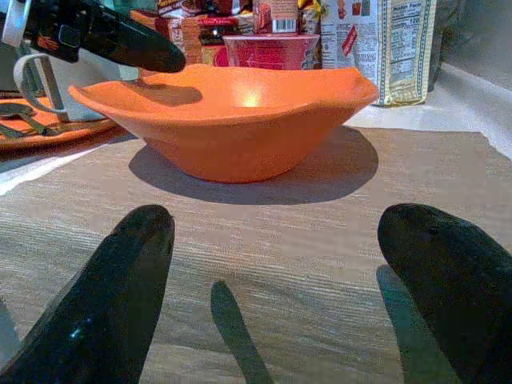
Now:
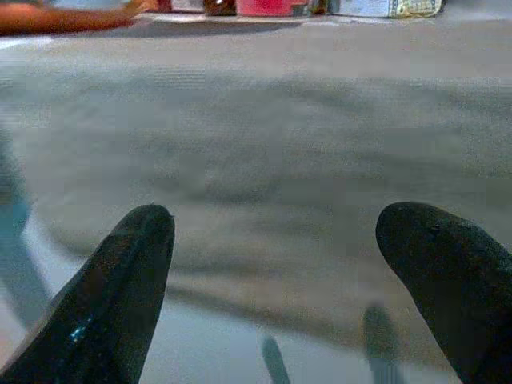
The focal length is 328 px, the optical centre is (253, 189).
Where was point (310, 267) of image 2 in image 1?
out of view
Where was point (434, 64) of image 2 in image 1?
hidden
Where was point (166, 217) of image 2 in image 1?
on the gripper
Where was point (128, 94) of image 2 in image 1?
hidden
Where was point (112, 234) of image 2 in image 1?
on the gripper
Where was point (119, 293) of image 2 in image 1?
on the gripper
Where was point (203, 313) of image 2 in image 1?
out of view
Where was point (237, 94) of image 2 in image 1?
[205, 281]
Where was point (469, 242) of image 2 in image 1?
on the gripper
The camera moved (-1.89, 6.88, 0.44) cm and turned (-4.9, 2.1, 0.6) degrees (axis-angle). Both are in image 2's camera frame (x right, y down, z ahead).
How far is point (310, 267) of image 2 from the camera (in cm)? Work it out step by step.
In image 1: out of view, so can't triangulate
Estimated depth: about 18.4 cm
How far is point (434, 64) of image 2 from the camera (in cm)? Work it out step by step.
In image 1: hidden, so can't triangulate
Estimated depth: about 14.3 cm
